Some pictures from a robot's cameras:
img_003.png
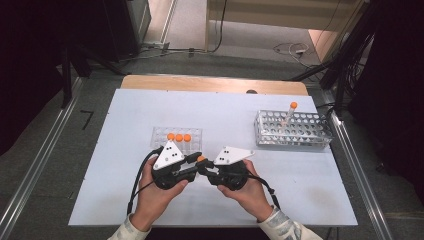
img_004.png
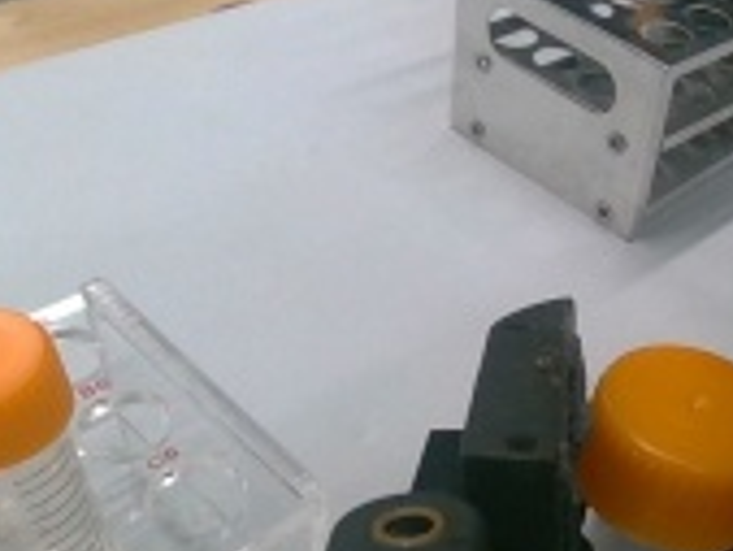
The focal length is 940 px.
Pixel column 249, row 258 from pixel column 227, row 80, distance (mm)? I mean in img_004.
121 mm
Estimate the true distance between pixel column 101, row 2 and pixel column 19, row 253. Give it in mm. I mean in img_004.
234 mm
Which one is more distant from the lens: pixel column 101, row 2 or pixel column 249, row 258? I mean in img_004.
pixel column 101, row 2
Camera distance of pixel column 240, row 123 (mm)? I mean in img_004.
410 mm
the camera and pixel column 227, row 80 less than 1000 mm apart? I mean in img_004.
yes
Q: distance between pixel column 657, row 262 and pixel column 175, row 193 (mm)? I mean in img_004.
179 mm
